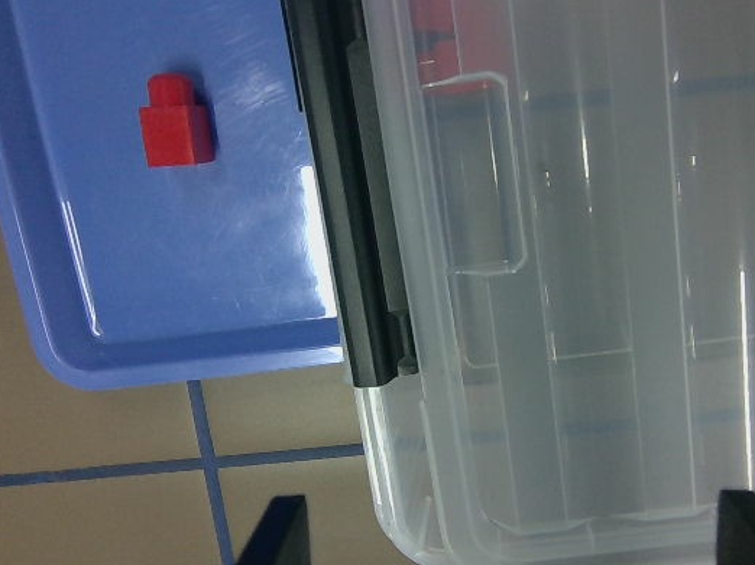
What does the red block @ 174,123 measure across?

41 mm

